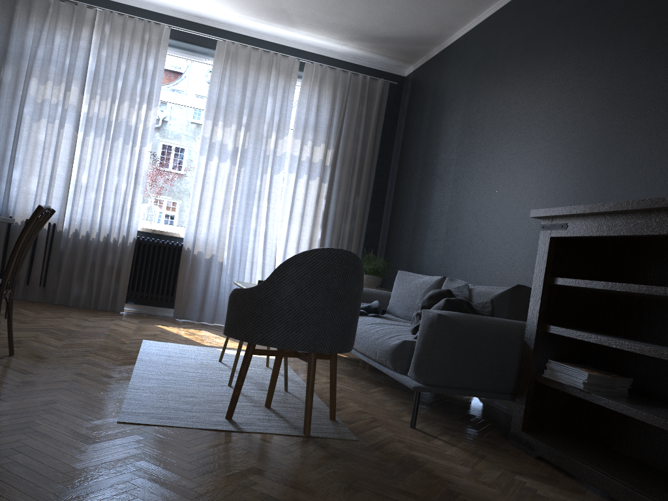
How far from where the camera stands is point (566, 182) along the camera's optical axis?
11.2 feet

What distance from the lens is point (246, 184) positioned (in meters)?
5.78

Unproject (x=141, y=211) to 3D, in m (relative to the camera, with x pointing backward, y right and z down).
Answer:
(-5.69, -1.89, -0.48)

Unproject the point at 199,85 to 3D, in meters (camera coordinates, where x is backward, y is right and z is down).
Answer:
(-6.01, -1.39, -1.82)

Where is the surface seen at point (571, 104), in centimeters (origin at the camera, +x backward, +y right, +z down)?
(-350, 143, -94)

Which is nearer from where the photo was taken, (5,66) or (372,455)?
(372,455)

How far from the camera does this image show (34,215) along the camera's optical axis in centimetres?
281

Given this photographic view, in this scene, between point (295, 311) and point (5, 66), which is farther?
point (5, 66)

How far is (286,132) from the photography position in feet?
19.3

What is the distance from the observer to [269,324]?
2.43 metres

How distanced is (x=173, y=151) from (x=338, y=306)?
3.61m

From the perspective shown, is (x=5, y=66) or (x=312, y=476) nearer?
(x=312, y=476)

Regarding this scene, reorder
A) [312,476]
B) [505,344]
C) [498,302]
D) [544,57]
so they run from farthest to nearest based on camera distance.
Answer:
[544,57] → [498,302] → [505,344] → [312,476]

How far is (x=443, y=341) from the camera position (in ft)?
9.26

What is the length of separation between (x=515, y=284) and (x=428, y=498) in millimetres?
2097

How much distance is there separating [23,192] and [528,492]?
193 inches

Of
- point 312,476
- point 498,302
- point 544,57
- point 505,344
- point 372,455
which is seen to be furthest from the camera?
point 544,57

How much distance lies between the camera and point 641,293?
2256 millimetres

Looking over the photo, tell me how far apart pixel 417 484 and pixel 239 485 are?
0.66m

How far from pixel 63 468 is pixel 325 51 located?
17.3ft

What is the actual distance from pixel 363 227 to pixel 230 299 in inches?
145

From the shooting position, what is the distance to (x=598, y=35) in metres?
3.35

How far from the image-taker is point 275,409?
9.22 feet
